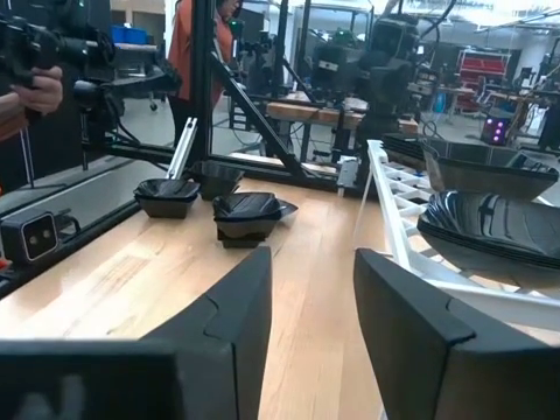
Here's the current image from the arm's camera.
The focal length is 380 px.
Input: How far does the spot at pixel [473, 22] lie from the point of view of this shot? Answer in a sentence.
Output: The range from the camera to the spot at pixel [473, 22] is 385.2 cm.
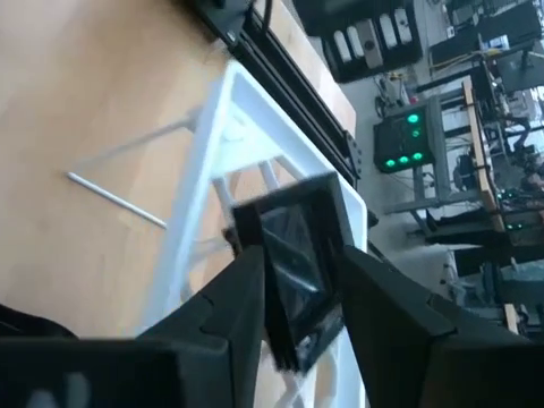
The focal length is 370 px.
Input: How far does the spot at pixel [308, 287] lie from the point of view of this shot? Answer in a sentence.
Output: The range from the camera to the spot at pixel [308, 287] is 14.3 cm.
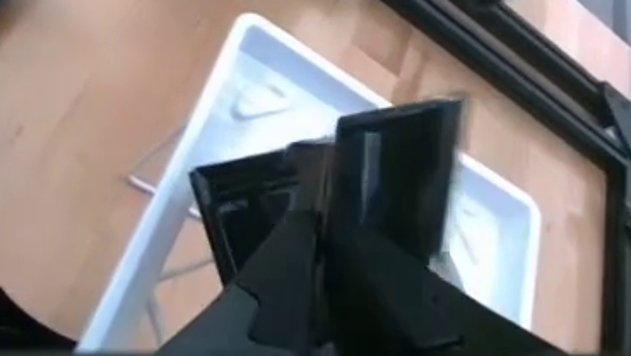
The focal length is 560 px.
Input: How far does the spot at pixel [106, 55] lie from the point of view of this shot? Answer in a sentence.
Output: The range from the camera to the spot at pixel [106, 55] is 30.7 cm.
